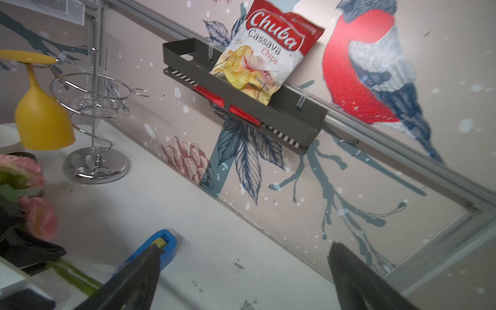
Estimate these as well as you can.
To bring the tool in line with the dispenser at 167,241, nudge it left.
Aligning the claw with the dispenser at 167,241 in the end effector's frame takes 183 millimetres to the left and 256 millimetres down.
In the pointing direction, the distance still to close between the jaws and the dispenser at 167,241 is 204 millimetres.
